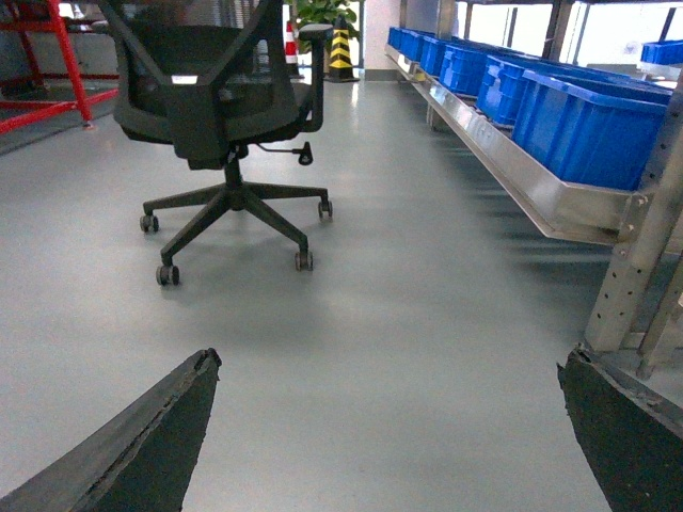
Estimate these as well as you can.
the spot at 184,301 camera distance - 110 cm
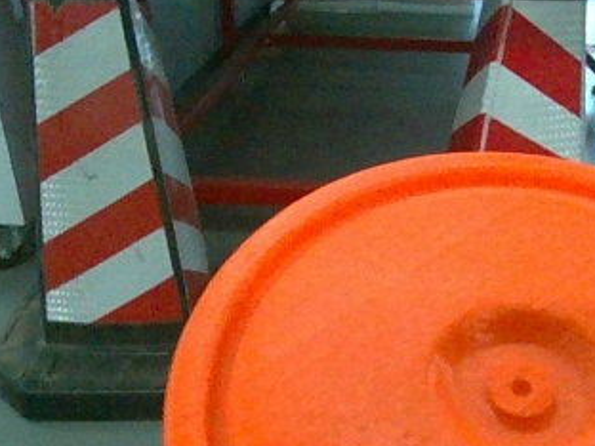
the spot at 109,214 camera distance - 100 cm
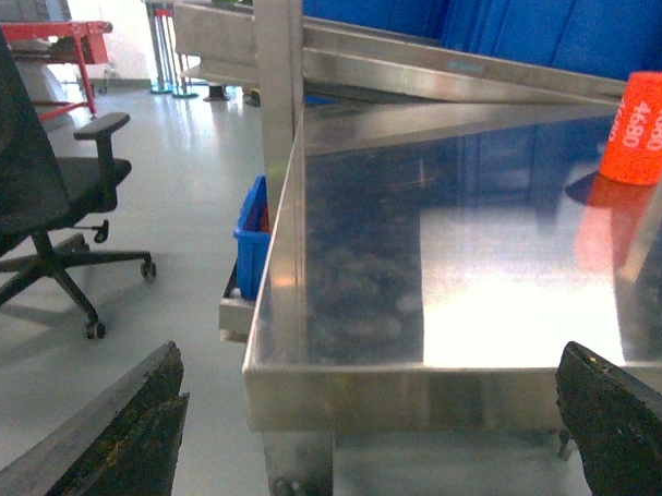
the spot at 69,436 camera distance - 7 cm
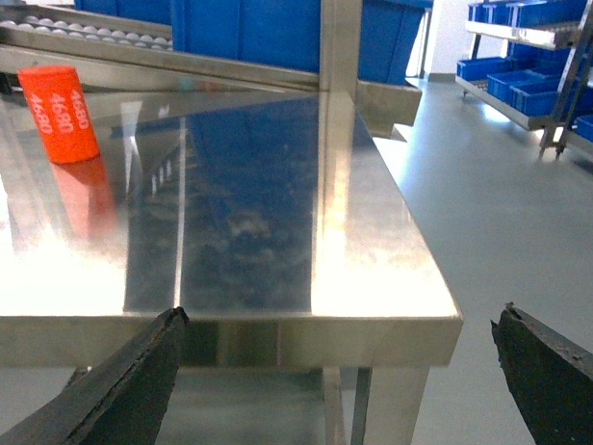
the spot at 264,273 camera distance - 23 cm
